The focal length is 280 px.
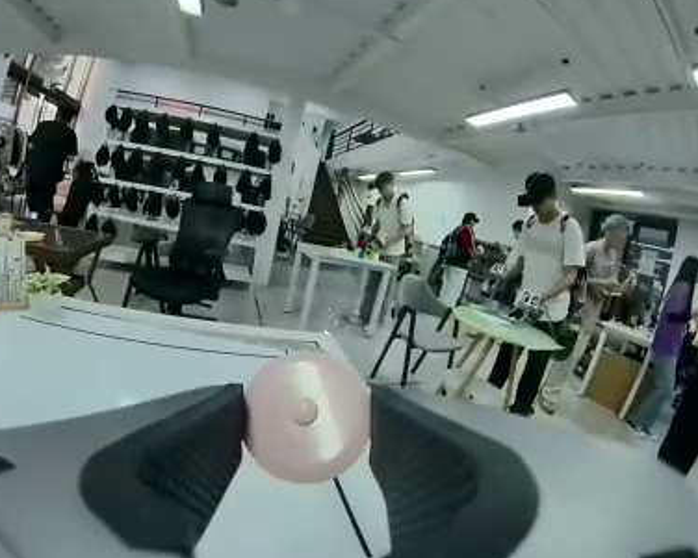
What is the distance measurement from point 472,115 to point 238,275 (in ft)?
10.630

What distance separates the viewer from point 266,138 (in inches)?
107.13

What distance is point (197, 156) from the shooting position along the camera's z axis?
2.478m

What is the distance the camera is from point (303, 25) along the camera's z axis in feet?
6.647

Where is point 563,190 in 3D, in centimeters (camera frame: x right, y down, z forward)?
(361.4, -137.3, 404.4)

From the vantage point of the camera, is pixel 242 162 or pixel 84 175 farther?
pixel 242 162

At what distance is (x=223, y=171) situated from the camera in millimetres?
2613

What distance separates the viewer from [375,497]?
0.277 meters

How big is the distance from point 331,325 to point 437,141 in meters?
3.292

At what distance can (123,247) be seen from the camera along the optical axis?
2.709m

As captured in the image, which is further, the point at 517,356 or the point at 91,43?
the point at 91,43

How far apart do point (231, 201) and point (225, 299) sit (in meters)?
1.301

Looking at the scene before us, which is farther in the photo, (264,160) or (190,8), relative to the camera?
(264,160)

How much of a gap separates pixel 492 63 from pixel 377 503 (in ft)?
10.603

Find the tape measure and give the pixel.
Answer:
[305, 412]

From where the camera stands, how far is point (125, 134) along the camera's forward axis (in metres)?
2.154

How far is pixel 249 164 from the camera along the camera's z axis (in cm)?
277.3

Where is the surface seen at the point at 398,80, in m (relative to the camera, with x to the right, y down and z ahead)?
(0.658, -2.335, 2.875)
